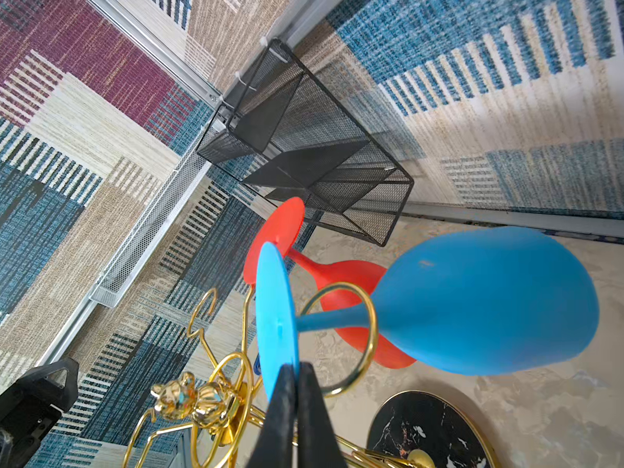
From where the picture was taken, the surface at <549, 449> is about 27.0 cm away.
In the real scene, the surface at <195, 282> and the surface at <428, 302> are separated by 69.1 cm, point to point.
As far as I can tell, the surface at <256, 34> is 38.9 cm from the camera.
Measured from the camera, the surface at <32, 287> is 52.9 cm away.
The surface at <195, 282> has a depth from the camera of 70.5 cm.
The surface at <32, 287> and the surface at <548, 24> sit about 88.9 cm from each other.
Of the surface at <428, 302> and the surface at <548, 24>, the one sitting further away is the surface at <548, 24>.
